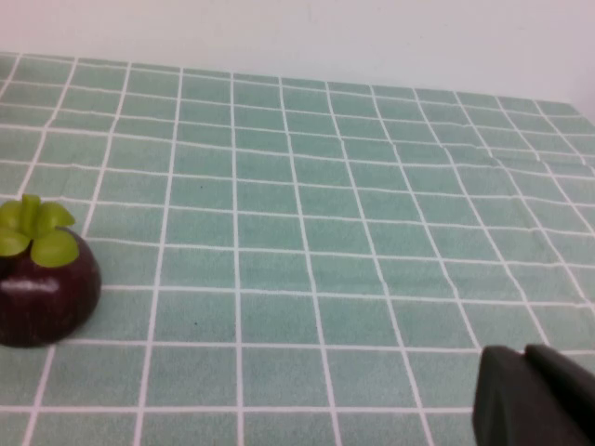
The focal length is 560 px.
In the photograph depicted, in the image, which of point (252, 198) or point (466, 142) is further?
point (466, 142)

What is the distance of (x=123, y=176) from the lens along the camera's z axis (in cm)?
46.5

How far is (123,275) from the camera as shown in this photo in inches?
14.98

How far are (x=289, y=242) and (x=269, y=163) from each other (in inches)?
4.29

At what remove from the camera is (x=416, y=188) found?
0.530 meters

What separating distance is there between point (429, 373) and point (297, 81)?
411 mm

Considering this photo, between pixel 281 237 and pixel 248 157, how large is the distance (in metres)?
0.112

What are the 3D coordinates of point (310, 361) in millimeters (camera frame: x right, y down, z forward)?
(13, 83, 352)

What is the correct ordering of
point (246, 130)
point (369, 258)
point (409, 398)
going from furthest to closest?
1. point (246, 130)
2. point (369, 258)
3. point (409, 398)

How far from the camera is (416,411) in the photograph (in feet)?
1.107

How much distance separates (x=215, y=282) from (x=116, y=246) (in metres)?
0.076

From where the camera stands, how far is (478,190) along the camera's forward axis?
0.545m

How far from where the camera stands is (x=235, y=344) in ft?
1.156

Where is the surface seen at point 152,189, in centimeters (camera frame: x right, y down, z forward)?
(-11.3, -3.3, 45.8)

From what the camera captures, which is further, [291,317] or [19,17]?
[19,17]

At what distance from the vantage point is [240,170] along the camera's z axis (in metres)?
0.500

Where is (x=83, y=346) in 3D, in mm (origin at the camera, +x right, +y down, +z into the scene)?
(-122, 69, 332)

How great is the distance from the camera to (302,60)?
650 mm

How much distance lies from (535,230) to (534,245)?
2.4 cm

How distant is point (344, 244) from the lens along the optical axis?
17.57 inches

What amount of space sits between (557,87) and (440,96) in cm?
16.0

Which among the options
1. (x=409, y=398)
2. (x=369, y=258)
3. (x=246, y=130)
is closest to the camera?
(x=409, y=398)

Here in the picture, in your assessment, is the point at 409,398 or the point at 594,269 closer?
the point at 409,398
